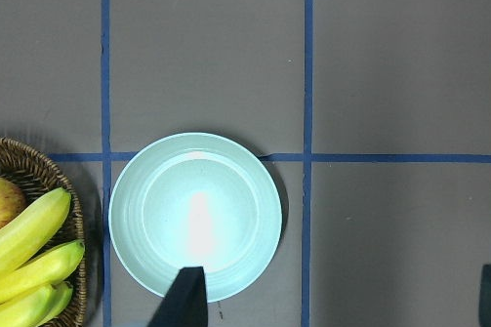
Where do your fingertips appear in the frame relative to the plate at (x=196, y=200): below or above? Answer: The fingertips appear below the plate at (x=196, y=200) in the frame.
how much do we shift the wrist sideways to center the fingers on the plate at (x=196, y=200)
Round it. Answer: Something like 6 in to the left.
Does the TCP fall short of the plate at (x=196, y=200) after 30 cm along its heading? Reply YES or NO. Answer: YES.
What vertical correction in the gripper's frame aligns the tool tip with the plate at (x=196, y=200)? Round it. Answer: The gripper should go 3 in down.
